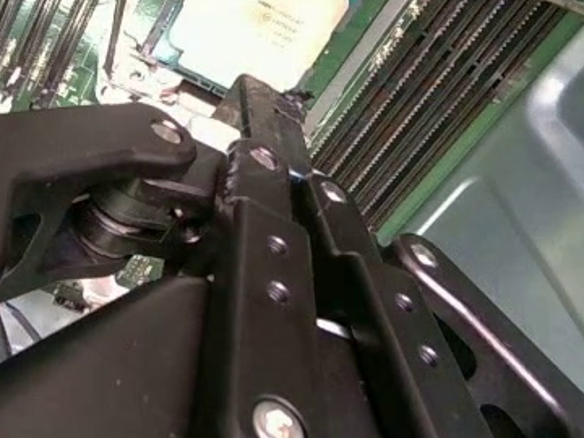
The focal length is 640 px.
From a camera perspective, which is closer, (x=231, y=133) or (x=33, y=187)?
(x=33, y=187)

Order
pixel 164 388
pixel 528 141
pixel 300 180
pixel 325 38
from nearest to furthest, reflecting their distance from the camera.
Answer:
pixel 164 388 < pixel 300 180 < pixel 325 38 < pixel 528 141

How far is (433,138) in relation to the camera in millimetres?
223

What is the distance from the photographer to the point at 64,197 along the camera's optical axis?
0.299 ft

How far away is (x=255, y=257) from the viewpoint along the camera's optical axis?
0.09 m

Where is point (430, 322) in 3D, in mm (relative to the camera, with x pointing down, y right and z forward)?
(15, 20, 100)

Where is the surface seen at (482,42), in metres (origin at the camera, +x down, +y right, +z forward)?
(-0.055, 0.058, 0.202)

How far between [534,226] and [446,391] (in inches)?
4.85

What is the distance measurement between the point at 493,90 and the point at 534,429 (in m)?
0.13

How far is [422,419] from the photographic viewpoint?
0.08m

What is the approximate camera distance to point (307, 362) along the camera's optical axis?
76mm

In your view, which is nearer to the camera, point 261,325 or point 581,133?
point 261,325

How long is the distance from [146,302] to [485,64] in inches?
6.39

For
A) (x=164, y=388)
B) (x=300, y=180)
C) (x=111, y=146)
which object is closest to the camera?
(x=164, y=388)

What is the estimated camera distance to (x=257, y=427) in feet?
0.21

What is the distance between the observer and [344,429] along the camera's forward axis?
8.0 centimetres

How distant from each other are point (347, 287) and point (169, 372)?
39 mm

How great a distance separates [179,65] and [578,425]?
14.2cm

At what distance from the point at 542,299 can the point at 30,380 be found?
0.503 ft

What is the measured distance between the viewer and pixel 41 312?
0.915 feet

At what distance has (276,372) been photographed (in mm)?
72

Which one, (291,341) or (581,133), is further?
(581,133)

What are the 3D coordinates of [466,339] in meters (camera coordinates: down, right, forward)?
(0.020, 0.028, 0.112)
